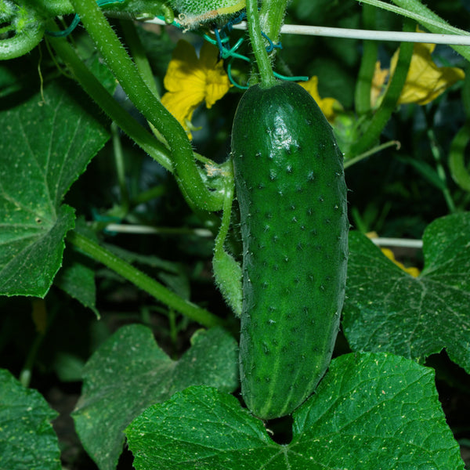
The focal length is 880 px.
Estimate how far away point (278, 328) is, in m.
0.329
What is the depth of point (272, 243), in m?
0.323
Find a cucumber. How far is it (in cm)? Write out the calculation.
Pixel: (287, 244)
Opposite edges: (287, 82), (287, 413)
Apparent size = 413 - 82 = 331 px
Real size ≈ 12.2 cm
Distance = focal length · real size / apparent size = 880 · 12.2 / 331 = 32.4 cm
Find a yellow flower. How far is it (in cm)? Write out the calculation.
Pixel: (193, 81)
Opposite edges: (179, 122), (207, 42)
Apparent size = √((207 - 179)² + (122 - 42)²) = 85 px
Real size ≈ 3.9 cm
Distance = focal length · real size / apparent size = 880 · 3.9 / 85 = 40.4 cm
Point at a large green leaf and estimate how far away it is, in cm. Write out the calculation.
Pixel: (323, 425)
Opposite edges: (128, 439), (442, 413)
Apparent size = √((442 - 128)² + (439 - 413)²) = 315 px
Real size ≈ 12.2 cm
Distance = focal length · real size / apparent size = 880 · 12.2 / 315 = 34.1 cm
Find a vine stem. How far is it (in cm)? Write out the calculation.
Pixel: (142, 280)
Opposite edges: (68, 233), (222, 324)
Apparent size = √((222 - 68)² + (324 - 233)²) = 179 px
Real size ≈ 8.7 cm
Distance = focal length · real size / apparent size = 880 · 8.7 / 179 = 42.8 cm
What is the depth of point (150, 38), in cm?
49.1
